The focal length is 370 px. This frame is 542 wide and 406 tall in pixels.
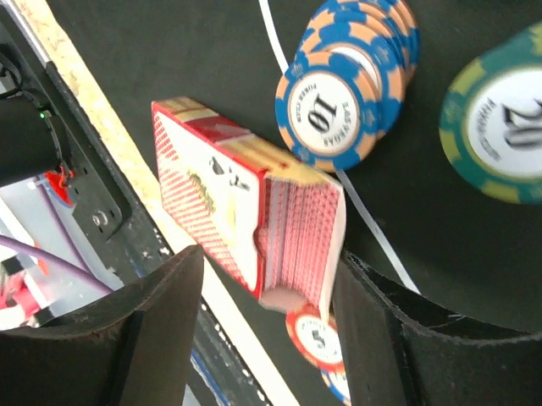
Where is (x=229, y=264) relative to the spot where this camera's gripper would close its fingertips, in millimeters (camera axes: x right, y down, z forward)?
(-15, 0, 22)

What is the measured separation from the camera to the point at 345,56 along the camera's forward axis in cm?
11.2

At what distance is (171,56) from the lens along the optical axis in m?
0.19

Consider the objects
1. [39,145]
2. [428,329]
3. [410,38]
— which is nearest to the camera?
[428,329]

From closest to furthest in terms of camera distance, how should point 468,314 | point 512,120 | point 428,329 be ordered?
point 428,329
point 512,120
point 468,314

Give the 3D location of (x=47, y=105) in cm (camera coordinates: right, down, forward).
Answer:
(-17.2, -7.5, 28.0)

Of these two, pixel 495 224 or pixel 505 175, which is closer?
pixel 505 175

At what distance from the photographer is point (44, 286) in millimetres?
596

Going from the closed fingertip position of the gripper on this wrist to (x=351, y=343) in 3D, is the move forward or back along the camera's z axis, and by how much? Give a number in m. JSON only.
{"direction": "back", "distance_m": 0.039}

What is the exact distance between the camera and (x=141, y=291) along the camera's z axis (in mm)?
94

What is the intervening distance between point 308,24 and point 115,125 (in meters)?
0.17

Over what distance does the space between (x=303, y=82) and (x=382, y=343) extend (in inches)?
3.30

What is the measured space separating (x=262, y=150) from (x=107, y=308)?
9.0 centimetres

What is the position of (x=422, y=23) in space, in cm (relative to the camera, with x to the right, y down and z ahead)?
(4.6, -5.4, 11.1)

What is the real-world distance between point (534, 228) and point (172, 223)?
0.688 feet

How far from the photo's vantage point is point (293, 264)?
0.495ft

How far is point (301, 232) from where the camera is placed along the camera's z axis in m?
0.14

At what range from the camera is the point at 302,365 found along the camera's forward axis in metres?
0.23

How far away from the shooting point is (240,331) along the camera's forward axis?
0.26m

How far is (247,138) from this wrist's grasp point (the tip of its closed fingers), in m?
0.06

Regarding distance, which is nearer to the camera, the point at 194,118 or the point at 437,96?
the point at 437,96

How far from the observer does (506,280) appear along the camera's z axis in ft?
0.41

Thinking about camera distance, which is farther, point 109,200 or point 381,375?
point 109,200

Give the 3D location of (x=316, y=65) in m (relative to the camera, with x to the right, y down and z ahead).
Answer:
(0.014, -0.044, 0.118)

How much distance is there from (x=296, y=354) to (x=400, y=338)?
17.0 cm

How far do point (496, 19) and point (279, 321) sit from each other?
0.599 feet

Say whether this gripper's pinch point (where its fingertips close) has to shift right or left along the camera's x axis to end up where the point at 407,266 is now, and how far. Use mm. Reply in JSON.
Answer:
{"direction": "right", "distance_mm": 59}
